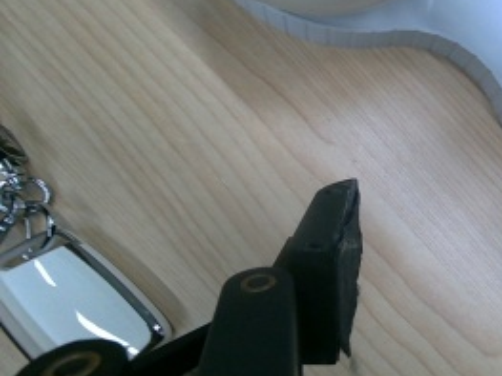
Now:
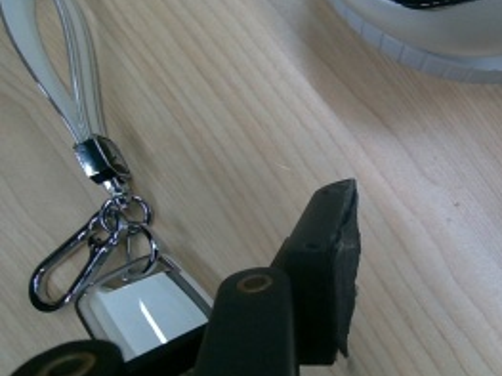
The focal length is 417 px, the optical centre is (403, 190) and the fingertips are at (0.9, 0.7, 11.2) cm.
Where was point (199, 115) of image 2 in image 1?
[94, 97]
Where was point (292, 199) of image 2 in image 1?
[193, 169]
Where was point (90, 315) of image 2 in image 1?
out of view
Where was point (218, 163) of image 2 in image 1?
[116, 140]
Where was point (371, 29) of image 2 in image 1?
[254, 3]
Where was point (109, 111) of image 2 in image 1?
[1, 99]
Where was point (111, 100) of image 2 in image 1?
[2, 88]
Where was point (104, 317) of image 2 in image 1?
[6, 296]
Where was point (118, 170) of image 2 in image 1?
[11, 153]
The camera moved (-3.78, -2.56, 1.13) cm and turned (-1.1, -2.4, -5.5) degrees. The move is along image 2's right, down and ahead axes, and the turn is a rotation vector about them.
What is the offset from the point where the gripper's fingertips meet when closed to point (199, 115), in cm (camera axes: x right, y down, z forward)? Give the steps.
Same point in image 1: (94, 97)
Lens distortion: small
With the camera's turn undone = (94, 97) rotated by (1.1, 2.4, 5.5) degrees = (129, 64)
Shift in x = 129 - 199 = -70 px
Pixels from centre = 129 - 403 = -274 px
Depth = (focal length * move right - pixels from centre * move ahead) / shift = (417 * (-3.78) - (-274) * 1.13) / (-70) = (-1576.26 - (-309.62)) / (-70) = -1266.64 / (-70) = 18.1 cm
Right of the camera = (x - centre x) * depth / focal length = (199 - 403) * 18.1 / 417 = -8.9 cm
Down from the camera = (y - centre y) * depth / focal length = (115 - 190) * 18.1 / 417 = -3.3 cm
Offset = (right, down, depth) - fingertips = (-8.9, -3.3, 18.1) - (0.9, 0.7, 11.2) = (-9.8, -4.0, 6.9) cm
Between the fingers? no
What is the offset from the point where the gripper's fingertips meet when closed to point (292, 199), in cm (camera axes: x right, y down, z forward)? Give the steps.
Same point in image 1: (193, 169)
Lens distortion: small
With the camera's turn undone = (193, 169) rotated by (1.1, 2.4, 5.5) degrees = (217, 143)
Shift in x = 217 - 292 = -75 px
Pixels from centre = 217 - 403 = -186 px
Depth = (focal length * move right - pixels from centre * move ahead) / shift = (417 * (-3.78) - (-186) * 1.13) / (-75) = (-1576.26 - (-210.18)) / (-75) = -1366.08 / (-75) = 18.2 cm
Right of the camera = (x - centre x) * depth / focal length = (292 - 403) * 18.2 / 417 = -4.8 cm
Down from the camera = (y - centre y) * depth / focal length = (199 - 190) * 18.2 / 417 = 0.4 cm
Offset = (right, down, depth) - fingertips = (-4.8, 0.4, 18.2) - (0.9, 0.7, 11.2) = (-5.7, -0.3, 7.0) cm
Between the fingers? no
